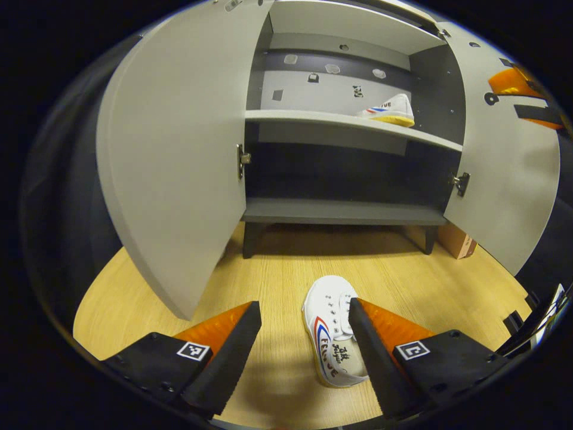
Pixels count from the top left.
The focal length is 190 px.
Q1. am i right that the spot at (x=293, y=166) is further from camera than the small brown box
A1. yes

Q2. how far is it the spot at (x=398, y=244) to the spot at (x=260, y=298)
(in inches) Answer in a sentence.
A2. The estimated distance from the spot at (x=260, y=298) to the spot at (x=398, y=244) is 15.7 inches.

Q3. Pick the nearer of the white shoe seen at (x=330, y=331) and the spot at (x=226, y=217). Answer in a sentence.
A3. Between the white shoe seen at (x=330, y=331) and the spot at (x=226, y=217), the one closer to the camera is the white shoe seen at (x=330, y=331).

Q4. At what distance from the camera does the spot at (x=267, y=206) appear (inches)? Answer in a sentence.
A4. The camera sees the spot at (x=267, y=206) at a depth of 15.0 inches.

